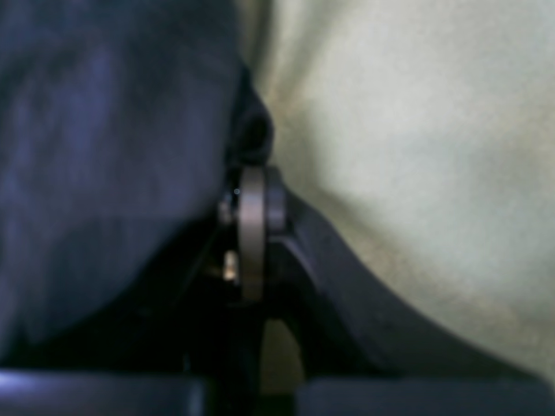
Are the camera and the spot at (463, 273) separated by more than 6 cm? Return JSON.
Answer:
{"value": true}
